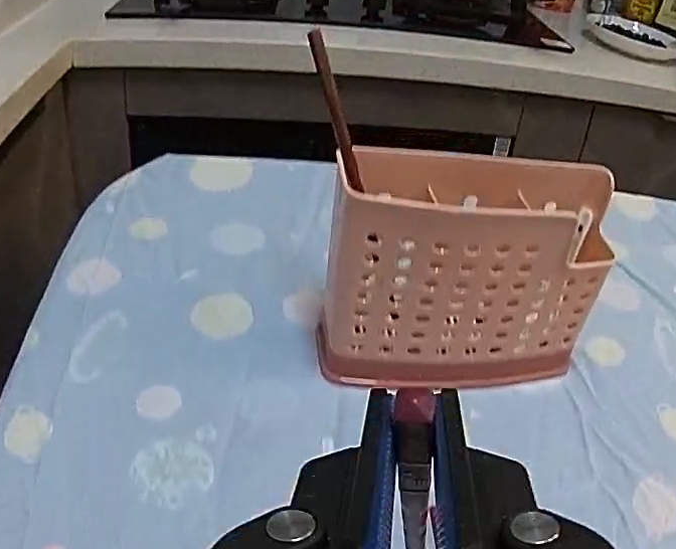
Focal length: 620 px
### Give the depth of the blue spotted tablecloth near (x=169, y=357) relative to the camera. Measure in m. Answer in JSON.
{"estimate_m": 0.412}

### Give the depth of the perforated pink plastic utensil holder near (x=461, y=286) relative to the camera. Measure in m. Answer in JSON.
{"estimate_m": 0.366}

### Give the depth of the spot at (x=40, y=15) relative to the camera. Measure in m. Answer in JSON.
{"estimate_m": 0.856}

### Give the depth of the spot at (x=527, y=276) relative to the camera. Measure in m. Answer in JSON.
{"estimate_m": 0.364}

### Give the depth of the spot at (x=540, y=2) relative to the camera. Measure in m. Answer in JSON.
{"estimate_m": 1.183}

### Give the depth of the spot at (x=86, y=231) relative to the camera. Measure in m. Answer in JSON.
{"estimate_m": 0.517}

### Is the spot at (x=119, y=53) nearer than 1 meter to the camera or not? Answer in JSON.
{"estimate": true}

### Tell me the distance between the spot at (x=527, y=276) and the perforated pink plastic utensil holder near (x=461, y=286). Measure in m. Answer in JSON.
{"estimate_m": 0.042}

